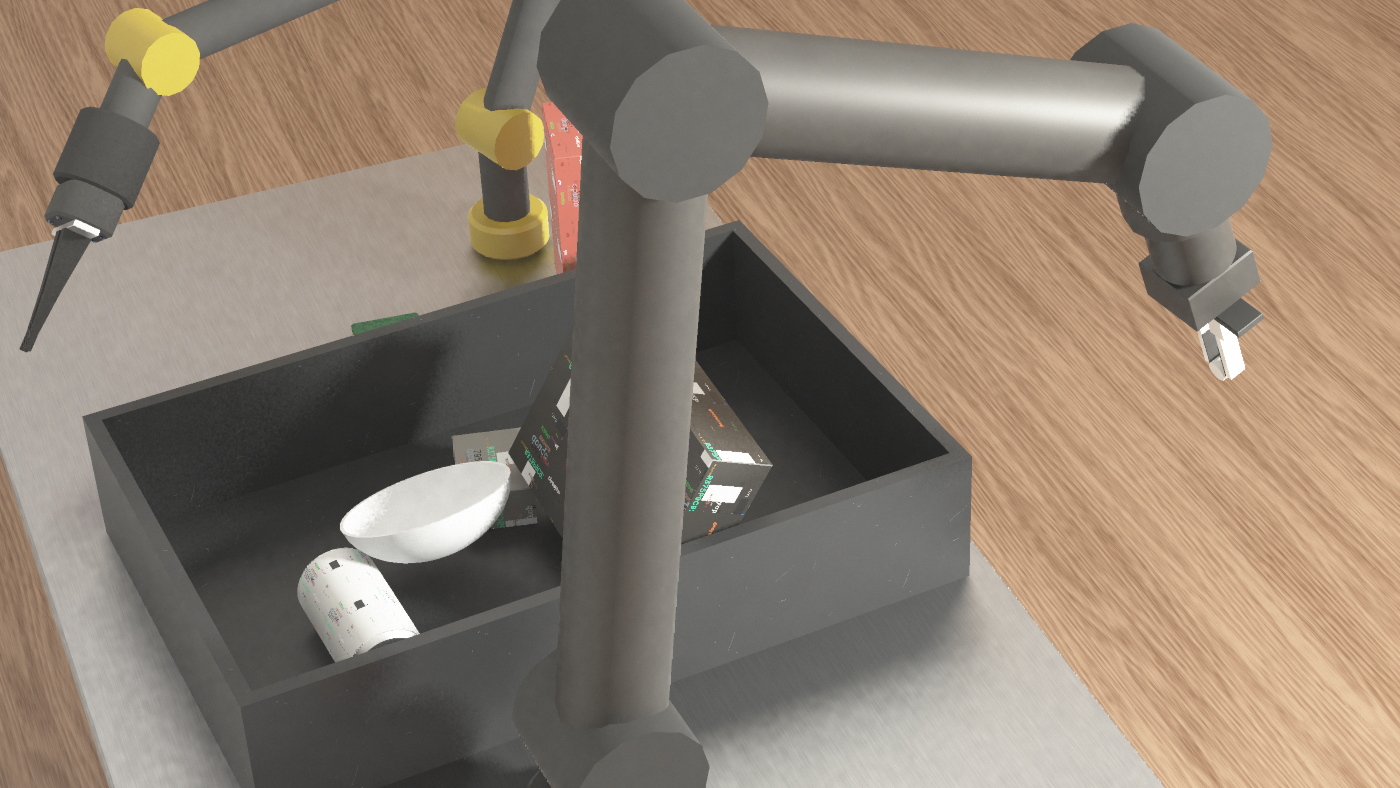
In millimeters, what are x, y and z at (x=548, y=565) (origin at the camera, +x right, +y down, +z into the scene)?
(-123, 140, 2258)

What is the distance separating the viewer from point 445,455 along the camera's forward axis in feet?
7.83

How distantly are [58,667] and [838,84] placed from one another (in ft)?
5.71

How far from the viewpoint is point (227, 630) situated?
7.242 feet

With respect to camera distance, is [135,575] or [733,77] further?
[135,575]

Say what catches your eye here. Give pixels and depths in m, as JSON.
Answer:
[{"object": "bowl", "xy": [428, 506], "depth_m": 2.264}]

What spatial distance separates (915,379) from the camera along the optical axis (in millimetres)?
3537

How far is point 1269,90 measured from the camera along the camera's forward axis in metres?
4.10

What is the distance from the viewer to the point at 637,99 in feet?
5.28

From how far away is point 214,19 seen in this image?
2.40m

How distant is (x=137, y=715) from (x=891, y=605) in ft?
1.95

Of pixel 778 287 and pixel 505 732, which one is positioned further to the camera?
pixel 778 287

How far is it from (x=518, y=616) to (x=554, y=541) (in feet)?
0.84

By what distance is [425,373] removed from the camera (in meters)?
2.37

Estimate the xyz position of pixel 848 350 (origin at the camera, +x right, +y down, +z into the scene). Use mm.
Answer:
(123, -36, 2288)

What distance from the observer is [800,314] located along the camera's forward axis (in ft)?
7.74

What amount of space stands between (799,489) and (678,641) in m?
0.25

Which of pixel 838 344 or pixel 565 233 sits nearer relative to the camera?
pixel 838 344
